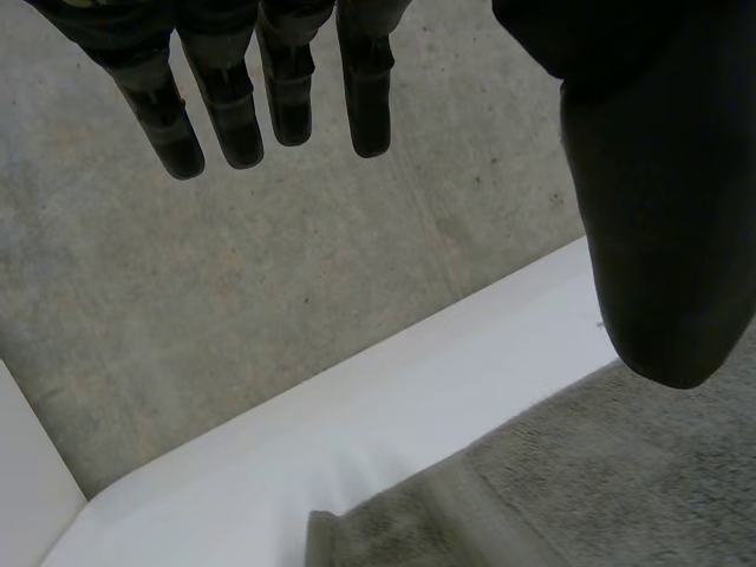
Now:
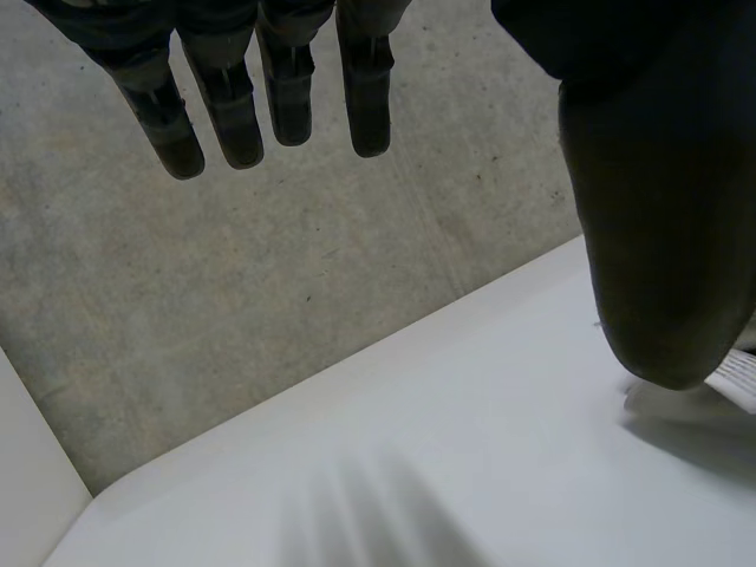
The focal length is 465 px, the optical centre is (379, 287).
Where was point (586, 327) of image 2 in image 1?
[587, 330]
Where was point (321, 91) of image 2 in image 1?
[321, 91]
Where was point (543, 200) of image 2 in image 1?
[543, 202]
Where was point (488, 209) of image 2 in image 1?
[487, 212]
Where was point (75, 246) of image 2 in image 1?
[70, 246]
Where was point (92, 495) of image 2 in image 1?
[87, 498]
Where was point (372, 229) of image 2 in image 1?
[371, 231]
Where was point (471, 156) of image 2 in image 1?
[471, 158]
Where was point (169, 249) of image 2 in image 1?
[166, 250]
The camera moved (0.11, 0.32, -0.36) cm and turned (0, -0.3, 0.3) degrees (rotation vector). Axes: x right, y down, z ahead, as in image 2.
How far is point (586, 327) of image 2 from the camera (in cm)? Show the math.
Match in image 1: (587, 330)
Lens distortion: small
With the camera's turn undone = (587, 330) rotated by (0, 0.3, -0.3) degrees = (590, 329)
Parallax in x = 590 - 586 = 4 px, too small to triangulate
Estimated depth ≈ 41.6 cm
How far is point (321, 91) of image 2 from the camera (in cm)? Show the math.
Match in image 1: (321, 91)
Lens distortion: small
With the camera's turn undone = (321, 91) rotated by (0, 0.3, -0.3) degrees = (322, 91)
Parallax in x = 322 - 321 = 1 px, too small to triangulate
Estimated depth ≈ 63.8 cm
